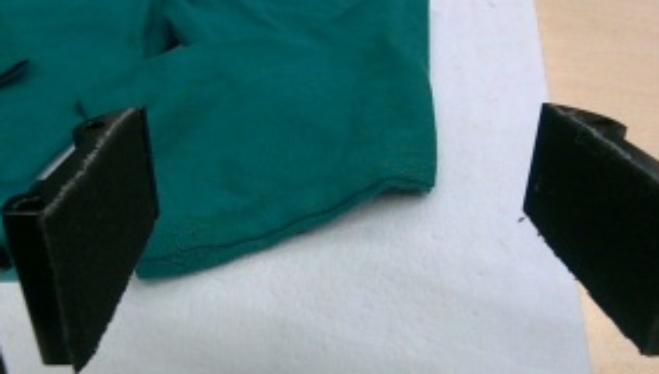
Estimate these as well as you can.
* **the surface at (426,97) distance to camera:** 0.195 m
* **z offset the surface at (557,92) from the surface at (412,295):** 0.119 m
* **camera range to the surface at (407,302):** 0.147 m
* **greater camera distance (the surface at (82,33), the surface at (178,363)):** The surface at (82,33)
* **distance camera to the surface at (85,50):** 0.225 m
